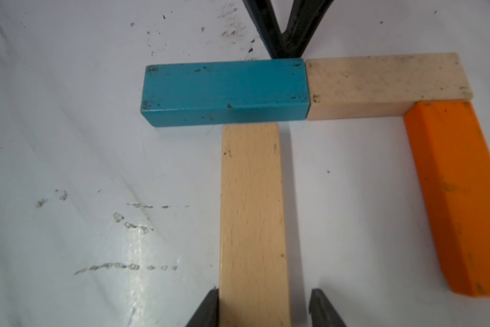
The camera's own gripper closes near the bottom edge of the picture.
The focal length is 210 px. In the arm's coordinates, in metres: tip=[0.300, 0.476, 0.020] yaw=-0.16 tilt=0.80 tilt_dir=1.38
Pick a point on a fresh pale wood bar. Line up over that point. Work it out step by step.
Fresh pale wood bar: pixel (254, 228)
Going straight down, the gripper lands at: (265, 304)
Error right in the picture ≈ -0.006 m
Error up in the picture ≈ 0.029 m
Picture right, in the arm's axes = (cos(yaw), sin(yaw)) = (cos(-0.16), sin(-0.16)) = (0.987, -0.159)
Picture up, in the arm's axes = (-sin(yaw), cos(yaw)) = (0.159, 0.987)
Move = error right * picture right + error up * picture up = -0.006 * (0.987, -0.159) + 0.029 * (0.159, 0.987) = (-0.001, 0.030) m
Target = tip + move = (0.300, 0.476) + (-0.001, 0.030) = (0.299, 0.506) m
Distance to move = sqrt((-0.001)^2 + 0.030^2) = 0.030 m
Lined up already (within 0.02 m)? 0.030 >= 0.02, so no
